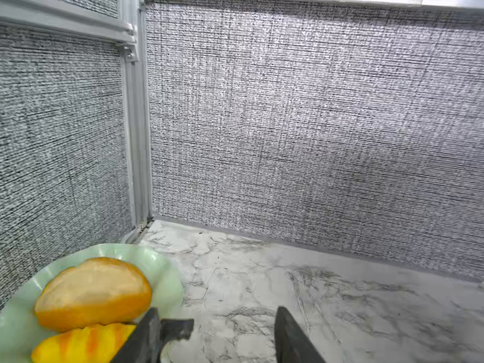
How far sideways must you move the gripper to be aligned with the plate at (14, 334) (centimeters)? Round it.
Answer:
Something like 24 cm left.
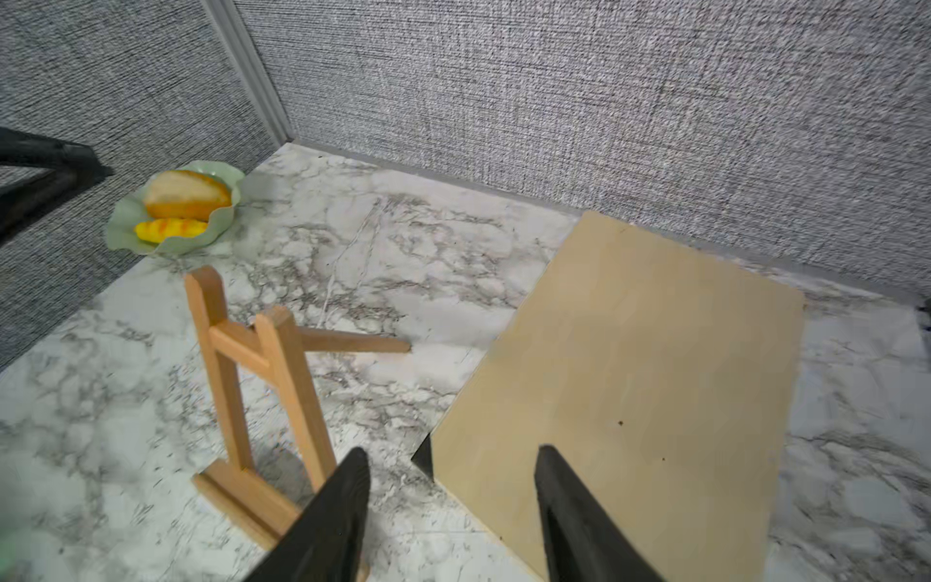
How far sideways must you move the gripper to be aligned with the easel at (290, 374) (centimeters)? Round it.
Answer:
Something like 10 cm left.
